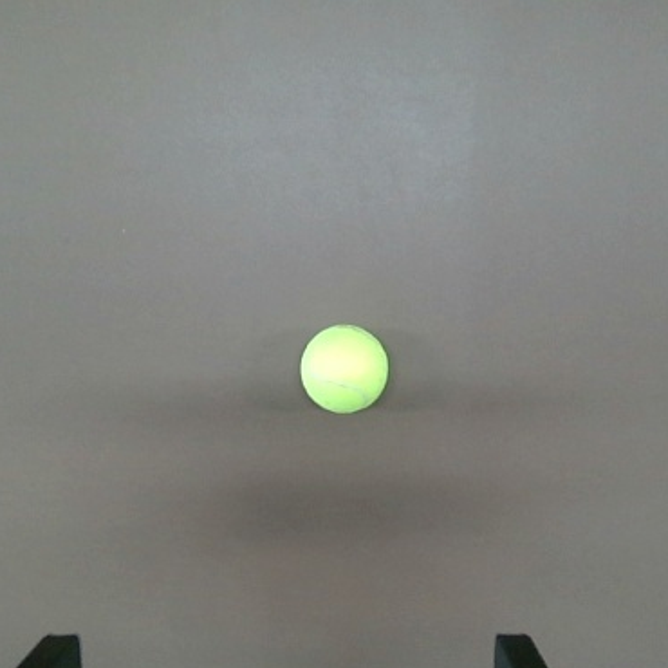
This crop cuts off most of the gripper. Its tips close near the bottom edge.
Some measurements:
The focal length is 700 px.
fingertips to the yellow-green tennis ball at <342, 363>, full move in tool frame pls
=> 0.015 meters right, 0.045 meters up and 0.349 meters forward
